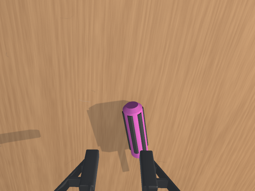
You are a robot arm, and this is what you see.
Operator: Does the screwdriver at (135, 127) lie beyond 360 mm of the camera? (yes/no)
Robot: No
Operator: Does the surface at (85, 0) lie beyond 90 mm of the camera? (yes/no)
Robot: Yes
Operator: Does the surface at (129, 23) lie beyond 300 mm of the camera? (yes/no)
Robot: No
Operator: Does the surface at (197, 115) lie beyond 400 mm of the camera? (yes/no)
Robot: No
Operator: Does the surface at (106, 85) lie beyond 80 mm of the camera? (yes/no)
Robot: Yes
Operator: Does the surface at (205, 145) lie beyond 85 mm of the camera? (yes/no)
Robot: Yes
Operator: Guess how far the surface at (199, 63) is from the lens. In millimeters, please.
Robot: Around 162 mm
